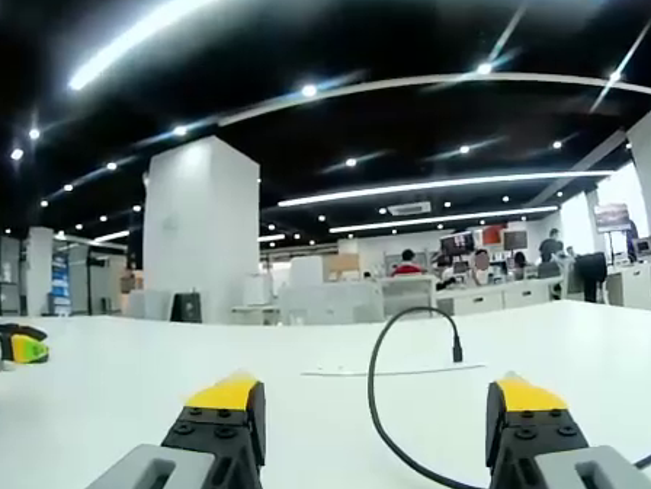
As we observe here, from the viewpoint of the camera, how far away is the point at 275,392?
1.347ft

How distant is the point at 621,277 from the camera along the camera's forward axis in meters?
1.71

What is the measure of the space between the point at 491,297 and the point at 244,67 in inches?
119.74

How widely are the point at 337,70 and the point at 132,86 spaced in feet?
7.34

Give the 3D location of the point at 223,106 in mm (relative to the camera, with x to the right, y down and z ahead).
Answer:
(-1220, -1535, 3139)

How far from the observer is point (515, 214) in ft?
16.11

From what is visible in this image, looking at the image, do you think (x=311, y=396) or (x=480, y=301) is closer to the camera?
(x=311, y=396)

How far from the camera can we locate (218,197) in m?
3.09

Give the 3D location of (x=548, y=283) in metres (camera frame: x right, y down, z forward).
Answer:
(1.771, 0.333, 1.988)

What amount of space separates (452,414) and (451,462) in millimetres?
97

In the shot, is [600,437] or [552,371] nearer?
[600,437]

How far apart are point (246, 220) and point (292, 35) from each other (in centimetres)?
211.3

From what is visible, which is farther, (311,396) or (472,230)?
(472,230)

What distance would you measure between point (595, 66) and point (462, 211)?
3.40m

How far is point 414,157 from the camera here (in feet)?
14.94

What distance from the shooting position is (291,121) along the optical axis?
12.091 ft

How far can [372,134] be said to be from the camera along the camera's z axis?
3.98 metres

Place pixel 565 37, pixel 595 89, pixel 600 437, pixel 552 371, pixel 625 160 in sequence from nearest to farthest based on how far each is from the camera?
pixel 600 437
pixel 552 371
pixel 565 37
pixel 595 89
pixel 625 160

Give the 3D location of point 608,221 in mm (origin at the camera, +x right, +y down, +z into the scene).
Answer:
(3452, -251, 2599)

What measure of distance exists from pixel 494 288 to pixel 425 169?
3.24m

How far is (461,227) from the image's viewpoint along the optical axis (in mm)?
5046

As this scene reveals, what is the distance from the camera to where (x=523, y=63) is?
2247mm

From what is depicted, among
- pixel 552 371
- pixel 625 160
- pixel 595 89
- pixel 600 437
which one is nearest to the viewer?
pixel 600 437
